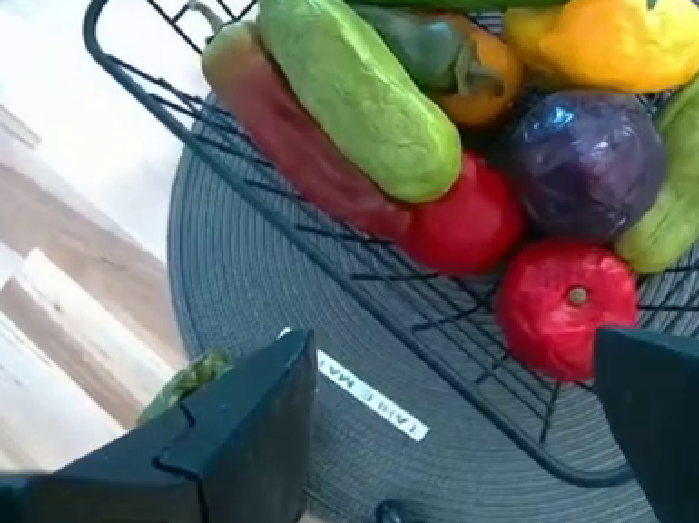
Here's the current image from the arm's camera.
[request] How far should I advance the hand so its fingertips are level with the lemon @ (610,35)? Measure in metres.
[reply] 0.180 metres
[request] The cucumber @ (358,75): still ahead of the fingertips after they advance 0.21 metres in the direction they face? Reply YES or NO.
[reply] NO
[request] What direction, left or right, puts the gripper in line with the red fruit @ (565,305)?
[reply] right
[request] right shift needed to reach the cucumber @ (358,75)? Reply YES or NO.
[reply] NO
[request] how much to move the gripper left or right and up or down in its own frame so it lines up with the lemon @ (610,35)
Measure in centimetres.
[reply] right: 8.0 centimetres; up: 5.4 centimetres
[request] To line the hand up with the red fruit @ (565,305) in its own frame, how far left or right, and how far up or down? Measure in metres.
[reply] right: 0.060 metres; down: 0.057 metres
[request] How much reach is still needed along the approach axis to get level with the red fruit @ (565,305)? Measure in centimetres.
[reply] 13.7 centimetres
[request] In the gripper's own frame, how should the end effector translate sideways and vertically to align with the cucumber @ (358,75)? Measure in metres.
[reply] left: 0.029 metres; up: 0.039 metres
